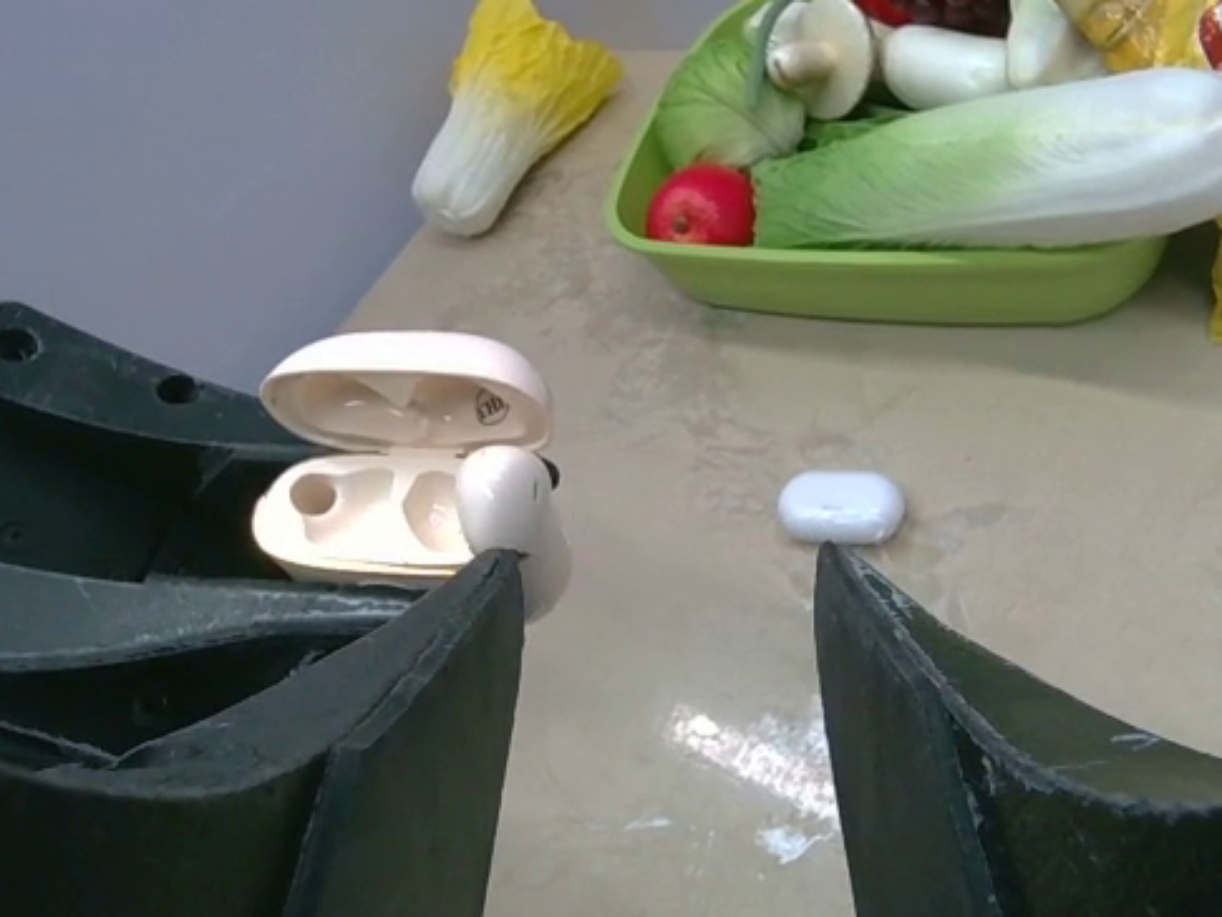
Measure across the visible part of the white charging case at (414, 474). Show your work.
Physical span ≈ 4.1 cm
Endpoints: (408, 586), (423, 334)
Span in pixels = √((423 - 408)² + (586 - 334)²) = 252 px
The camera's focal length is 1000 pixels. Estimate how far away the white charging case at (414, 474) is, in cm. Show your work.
Distance from the camera = focal length × physical span / span in pixels = 1000 × 4.1 / 252 = 16.3 cm
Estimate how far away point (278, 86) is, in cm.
77.9
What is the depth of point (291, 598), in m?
0.166
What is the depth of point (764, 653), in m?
0.508
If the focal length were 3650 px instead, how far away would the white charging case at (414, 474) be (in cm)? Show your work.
Distance from the camera = focal length × physical span / span in pixels = 3650 × 4.1 / 252 = 59.4 cm
